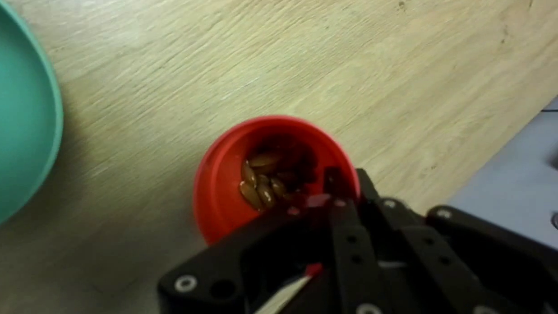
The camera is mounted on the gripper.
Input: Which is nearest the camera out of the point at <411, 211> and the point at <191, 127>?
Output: The point at <411, 211>.
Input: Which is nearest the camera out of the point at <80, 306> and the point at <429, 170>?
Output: The point at <80, 306>.
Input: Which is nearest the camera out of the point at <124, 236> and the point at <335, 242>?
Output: The point at <335, 242>.
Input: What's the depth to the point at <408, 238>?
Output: About 9.9 cm.
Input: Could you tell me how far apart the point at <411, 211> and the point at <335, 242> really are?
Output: About 4.6 cm.
